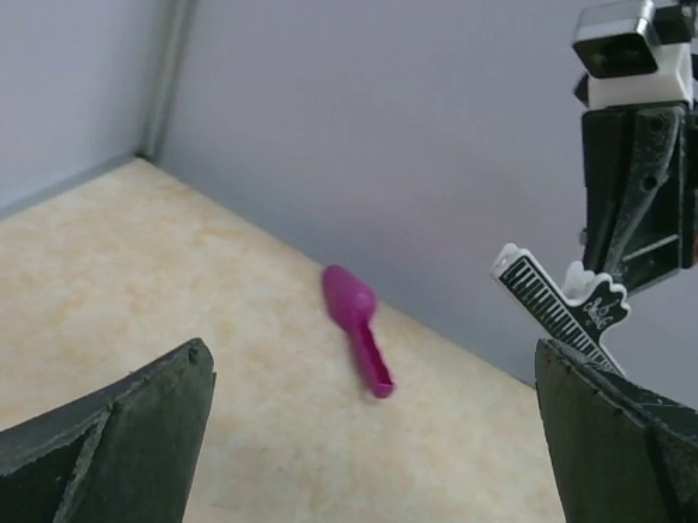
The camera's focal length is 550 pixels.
Question: Distance of the surface at 234,17 from the lens? No need to be exact.
Answer: About 719 mm.

Question: What's the distance from my viewpoint to the surface at 318,326? No need to be exact.
Answer: About 667 mm.

Question: closest to cam between the surface at 317,241 and the surface at 493,180?
Answer: The surface at 493,180.

Question: Q: distance between the surface at 318,326 and the surface at 86,340? No need to be exact.
Answer: About 255 mm.

Question: Does the camera see the surface at 86,340 at a greater distance than the surface at 487,4?
Answer: No.

Question: Any idea how far the surface at 487,4 is from the surface at 493,180? No need to be exact.
Answer: About 204 mm.

Question: How far away from the viewer does the surface at 638,274 sit? No need to be exact.
Answer: About 322 mm.

